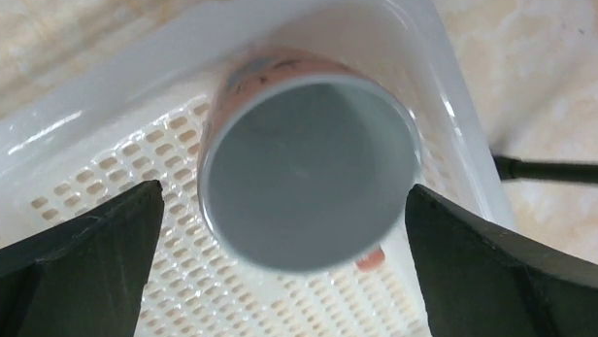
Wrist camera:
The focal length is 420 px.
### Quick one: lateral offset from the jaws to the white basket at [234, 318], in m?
left: 0.033 m

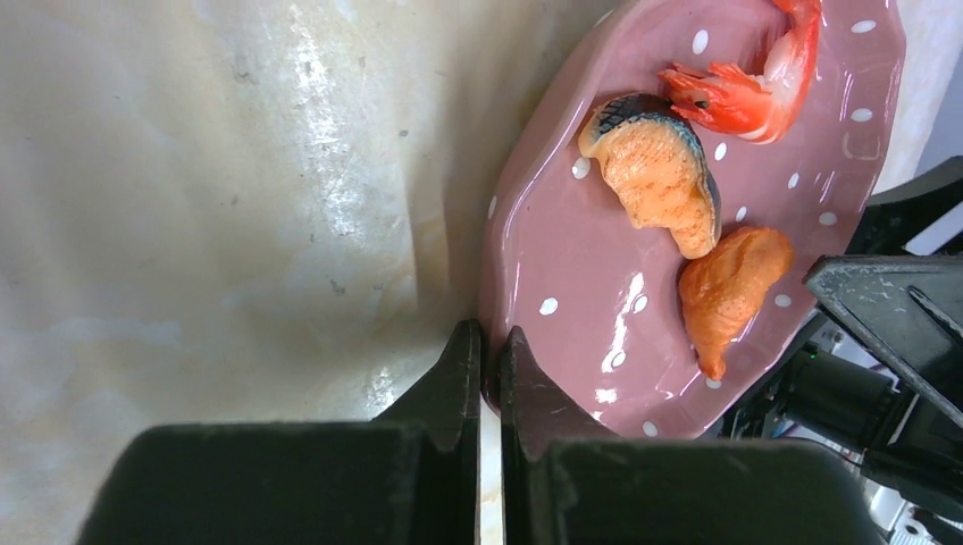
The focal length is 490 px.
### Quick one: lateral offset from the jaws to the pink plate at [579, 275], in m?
right: 0.030 m

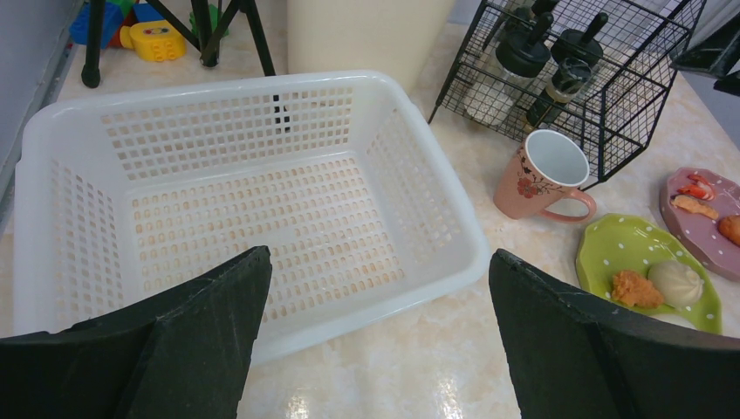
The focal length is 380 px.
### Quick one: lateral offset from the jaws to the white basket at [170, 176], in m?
left: 0.222 m

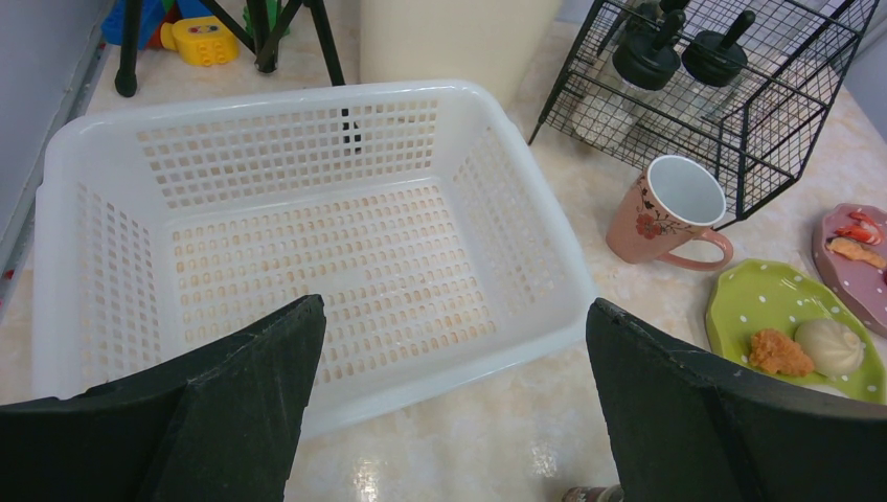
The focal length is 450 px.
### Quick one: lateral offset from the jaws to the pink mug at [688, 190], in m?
right: 0.236 m

